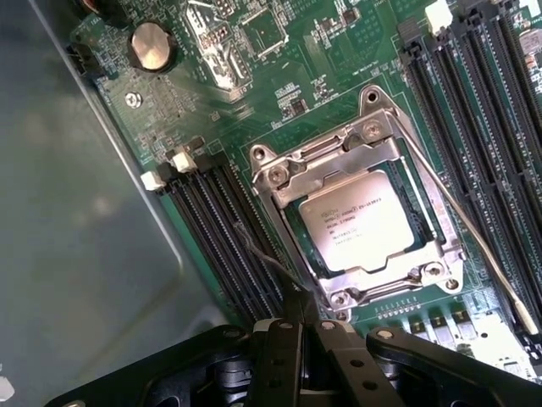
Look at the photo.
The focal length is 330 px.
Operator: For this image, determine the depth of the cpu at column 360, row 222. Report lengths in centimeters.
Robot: 15 centimetres.
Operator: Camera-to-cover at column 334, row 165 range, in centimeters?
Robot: 14 centimetres.
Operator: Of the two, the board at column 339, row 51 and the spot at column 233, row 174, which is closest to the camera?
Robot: The board at column 339, row 51.
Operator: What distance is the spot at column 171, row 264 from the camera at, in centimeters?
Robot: 17 centimetres.
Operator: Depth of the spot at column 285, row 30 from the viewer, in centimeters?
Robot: 14 centimetres.
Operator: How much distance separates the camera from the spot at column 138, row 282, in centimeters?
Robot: 15 centimetres.
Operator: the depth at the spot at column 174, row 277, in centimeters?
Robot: 17 centimetres.
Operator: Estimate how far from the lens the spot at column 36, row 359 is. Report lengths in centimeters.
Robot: 10 centimetres.
